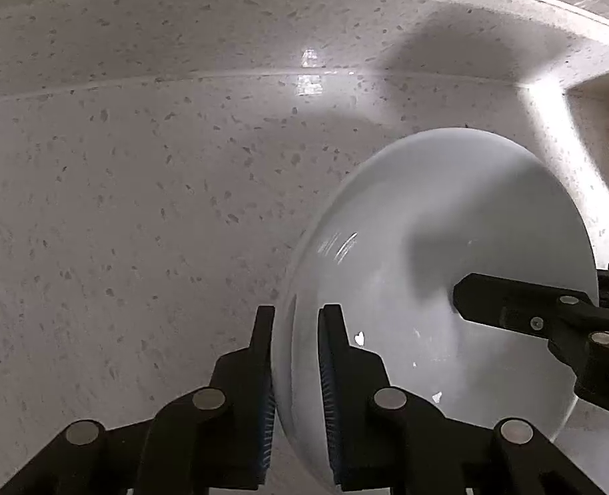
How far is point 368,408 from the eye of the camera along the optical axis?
0.08 metres

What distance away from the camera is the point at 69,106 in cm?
16.3

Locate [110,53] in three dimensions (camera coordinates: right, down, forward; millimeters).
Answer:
(-85, -83, 151)

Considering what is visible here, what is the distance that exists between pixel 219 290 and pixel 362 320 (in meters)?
0.06

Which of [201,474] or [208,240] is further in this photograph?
[208,240]

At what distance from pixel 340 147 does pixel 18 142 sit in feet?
0.51

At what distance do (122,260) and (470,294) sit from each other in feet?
0.46

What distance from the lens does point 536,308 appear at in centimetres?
12.7

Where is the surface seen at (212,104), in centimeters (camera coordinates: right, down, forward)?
(-4.2, -6.5, 17.7)

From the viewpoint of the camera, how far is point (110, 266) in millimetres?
157

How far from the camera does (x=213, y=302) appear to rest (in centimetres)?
16.3

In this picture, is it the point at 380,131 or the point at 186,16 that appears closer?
the point at 186,16

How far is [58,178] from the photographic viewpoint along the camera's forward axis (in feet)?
0.52

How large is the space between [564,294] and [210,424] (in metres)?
0.12

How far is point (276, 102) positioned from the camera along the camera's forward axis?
0.18 m

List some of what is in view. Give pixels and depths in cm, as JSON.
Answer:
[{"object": "plain white deep plate", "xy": [432, 268], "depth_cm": 16.0}, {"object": "speckled countertop", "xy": [45, 187], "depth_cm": 15.7}]

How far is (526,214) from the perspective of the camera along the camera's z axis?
5.62 inches

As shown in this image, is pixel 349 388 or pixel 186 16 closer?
pixel 349 388
